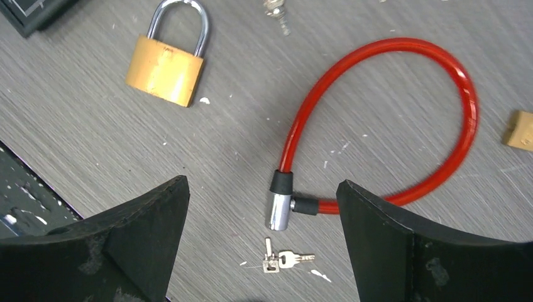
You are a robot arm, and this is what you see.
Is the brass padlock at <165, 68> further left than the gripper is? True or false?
true
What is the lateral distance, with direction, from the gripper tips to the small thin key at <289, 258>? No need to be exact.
3 cm to the right
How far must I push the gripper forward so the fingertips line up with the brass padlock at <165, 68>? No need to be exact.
around 14 cm
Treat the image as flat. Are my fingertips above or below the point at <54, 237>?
above
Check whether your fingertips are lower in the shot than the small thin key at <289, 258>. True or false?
false
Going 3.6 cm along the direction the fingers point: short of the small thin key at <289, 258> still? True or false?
false
